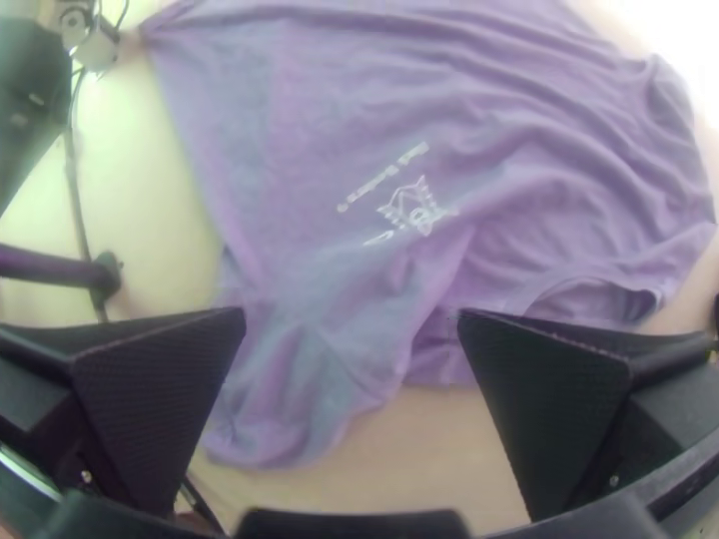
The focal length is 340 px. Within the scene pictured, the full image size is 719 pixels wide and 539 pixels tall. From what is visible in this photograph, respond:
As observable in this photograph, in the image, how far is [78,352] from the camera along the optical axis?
4.2 cm

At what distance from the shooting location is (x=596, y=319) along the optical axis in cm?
22.6

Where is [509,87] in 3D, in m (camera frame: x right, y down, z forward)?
(0.135, -0.158, 0.252)

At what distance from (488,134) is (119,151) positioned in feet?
1.235

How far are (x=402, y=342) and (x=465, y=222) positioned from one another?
96 millimetres

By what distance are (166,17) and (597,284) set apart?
0.566 meters

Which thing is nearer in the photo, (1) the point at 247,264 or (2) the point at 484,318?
(2) the point at 484,318

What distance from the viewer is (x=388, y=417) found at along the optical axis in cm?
24.1

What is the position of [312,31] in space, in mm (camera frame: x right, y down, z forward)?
(-47, -236, 280)

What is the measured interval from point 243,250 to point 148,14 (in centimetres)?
41.5

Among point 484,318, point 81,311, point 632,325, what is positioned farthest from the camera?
point 81,311

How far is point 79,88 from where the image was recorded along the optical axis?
0.326 meters

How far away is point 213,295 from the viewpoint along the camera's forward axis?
0.872 ft

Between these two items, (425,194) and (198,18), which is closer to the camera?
(425,194)

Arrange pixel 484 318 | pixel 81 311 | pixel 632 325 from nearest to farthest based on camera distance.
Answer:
pixel 484 318 → pixel 632 325 → pixel 81 311

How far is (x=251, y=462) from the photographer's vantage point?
24.9cm

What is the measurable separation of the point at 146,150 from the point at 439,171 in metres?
0.290

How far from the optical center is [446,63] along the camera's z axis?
261mm

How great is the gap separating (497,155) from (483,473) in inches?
9.99

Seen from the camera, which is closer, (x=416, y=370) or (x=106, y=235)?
(x=416, y=370)

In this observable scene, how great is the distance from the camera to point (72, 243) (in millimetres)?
295

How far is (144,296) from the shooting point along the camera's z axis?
10.81 inches

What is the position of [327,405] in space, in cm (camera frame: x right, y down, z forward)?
(-2.4, 10.4, 24.7)
